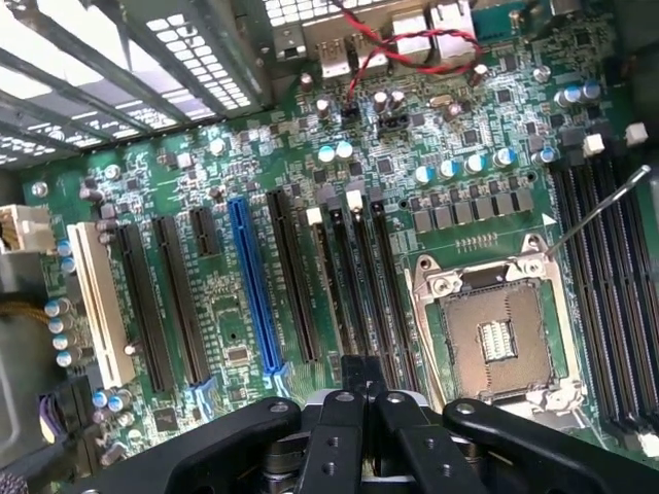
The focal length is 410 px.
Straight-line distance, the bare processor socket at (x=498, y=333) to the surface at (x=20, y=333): 24.7 cm.
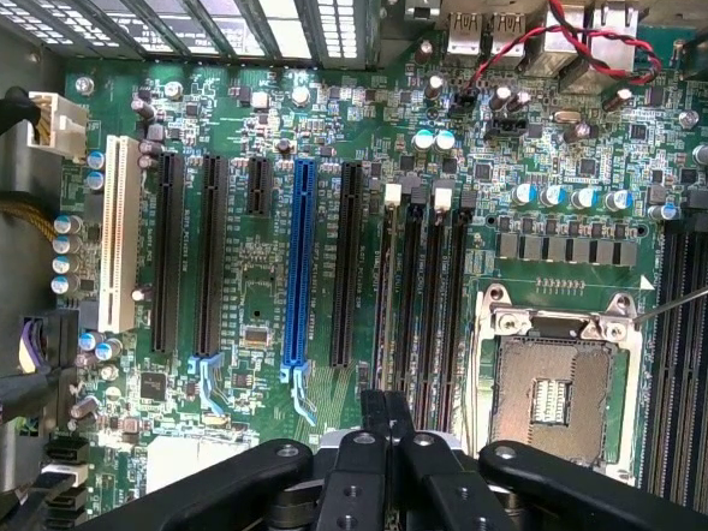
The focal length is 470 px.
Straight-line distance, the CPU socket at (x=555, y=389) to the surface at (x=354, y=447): 14.0 cm.
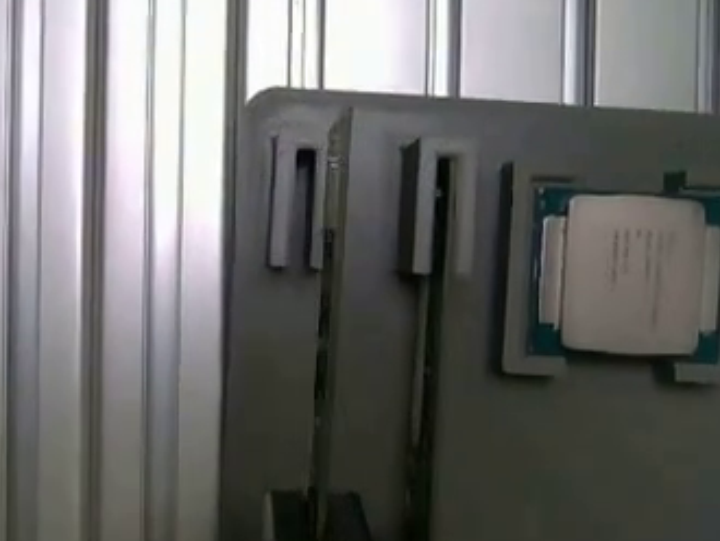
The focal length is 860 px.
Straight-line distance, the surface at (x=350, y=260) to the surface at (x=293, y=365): 3.3 cm.
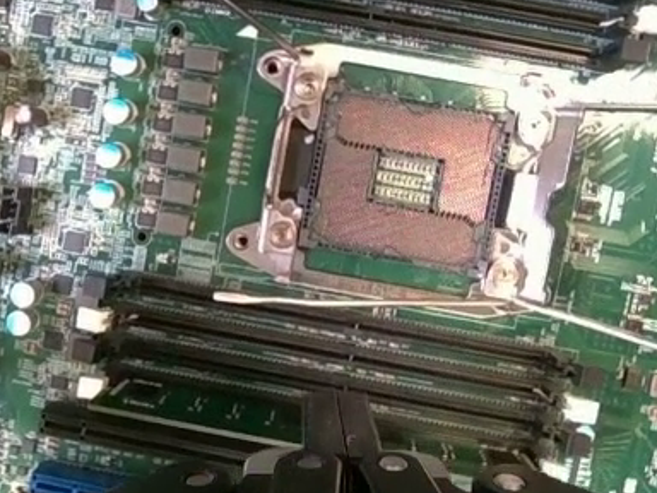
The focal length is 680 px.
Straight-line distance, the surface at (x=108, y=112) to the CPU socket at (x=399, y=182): 9.3 cm.
